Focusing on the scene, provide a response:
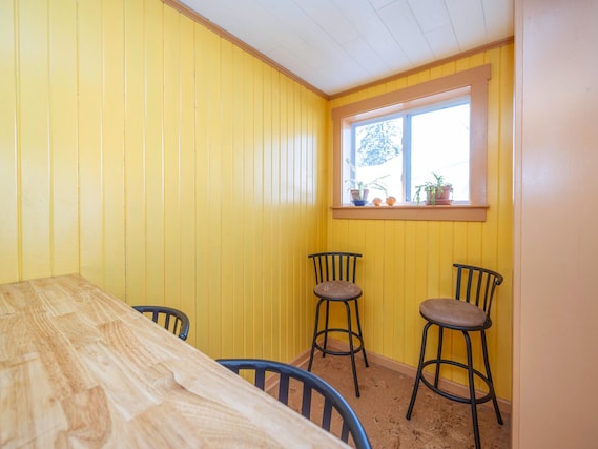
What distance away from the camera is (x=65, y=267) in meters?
1.05

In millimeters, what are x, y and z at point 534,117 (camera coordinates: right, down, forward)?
(966, -440, 1051)

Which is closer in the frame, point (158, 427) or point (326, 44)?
point (158, 427)

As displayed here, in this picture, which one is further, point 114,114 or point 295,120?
point 295,120

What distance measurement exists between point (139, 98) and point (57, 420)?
53.1 inches

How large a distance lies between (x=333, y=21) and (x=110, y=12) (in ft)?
3.76

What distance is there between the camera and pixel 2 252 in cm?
92

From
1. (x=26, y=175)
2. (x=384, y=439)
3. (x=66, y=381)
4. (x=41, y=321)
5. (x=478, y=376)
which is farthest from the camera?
(x=478, y=376)

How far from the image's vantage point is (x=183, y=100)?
1.42 m

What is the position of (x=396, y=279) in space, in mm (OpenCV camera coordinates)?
(823, 461, 2154)

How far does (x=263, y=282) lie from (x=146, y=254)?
0.85 m

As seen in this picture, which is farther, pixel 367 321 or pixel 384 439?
pixel 367 321

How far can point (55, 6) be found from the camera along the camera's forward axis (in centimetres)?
103

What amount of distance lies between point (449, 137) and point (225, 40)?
1.78 metres

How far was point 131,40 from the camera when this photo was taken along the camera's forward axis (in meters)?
1.23

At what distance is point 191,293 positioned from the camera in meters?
1.47

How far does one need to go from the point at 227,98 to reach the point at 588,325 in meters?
2.06

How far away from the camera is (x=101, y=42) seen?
3.74ft

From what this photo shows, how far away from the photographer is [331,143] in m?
2.56

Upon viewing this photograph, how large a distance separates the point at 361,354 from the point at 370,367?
15 cm

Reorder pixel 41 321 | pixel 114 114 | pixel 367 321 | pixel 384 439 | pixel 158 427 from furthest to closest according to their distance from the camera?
pixel 367 321, pixel 384 439, pixel 114 114, pixel 41 321, pixel 158 427

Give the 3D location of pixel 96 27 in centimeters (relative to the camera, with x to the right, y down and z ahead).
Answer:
(-89, -87, 113)

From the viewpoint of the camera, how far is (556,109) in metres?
1.01
